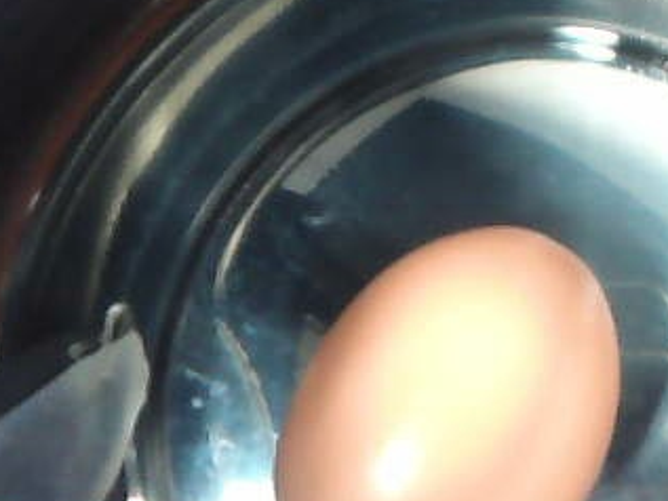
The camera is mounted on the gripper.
What depth would a depth sensor at the camera report for the egg seen at column 449, row 430?
A) 0.24 meters
B) 0.12 meters
B)
How far away does the spot at pixel column 586, row 316 sit from the point where this was shot?
A) 0.19 meters
B) 0.13 meters
B)
Who's farther from the camera here, the spot at pixel column 527, row 97 or the spot at pixel column 508, row 405?
A) the spot at pixel column 527, row 97
B) the spot at pixel column 508, row 405
A)
how far away is the spot at pixel column 544, row 57 from the camera in this shot
A) 0.08 meters
B) 0.17 meters
C) 0.12 meters
D) 0.25 meters
B)
farther from camera: the spot at pixel column 637, row 64 or the spot at pixel column 508, row 285?
A) the spot at pixel column 508, row 285
B) the spot at pixel column 637, row 64
B)
What distance separates the spot at pixel column 586, row 316 from the spot at pixel column 652, row 188?
A) 0.03 meters
B) 0.06 meters
C) 0.01 meters
D) 0.12 meters
B)
Could you work out the distance between the spot at pixel column 544, row 57 and the egg seen at column 449, row 430?
A) 0.08 meters
B) 0.35 meters
C) 0.14 meters
D) 0.22 meters
A)
